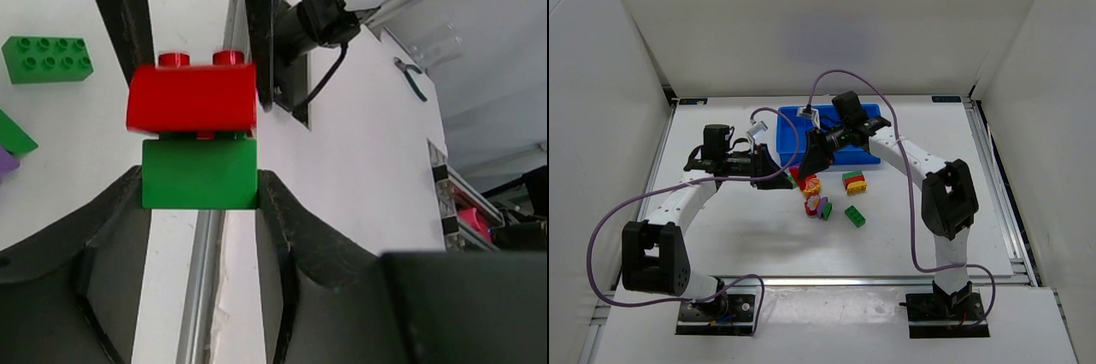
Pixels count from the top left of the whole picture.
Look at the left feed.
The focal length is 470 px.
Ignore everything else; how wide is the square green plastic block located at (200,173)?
Around 18 millimetres
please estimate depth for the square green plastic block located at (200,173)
Around 128 millimetres
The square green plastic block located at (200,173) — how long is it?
Around 31 millimetres
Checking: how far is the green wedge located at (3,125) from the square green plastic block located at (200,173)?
Around 226 millimetres
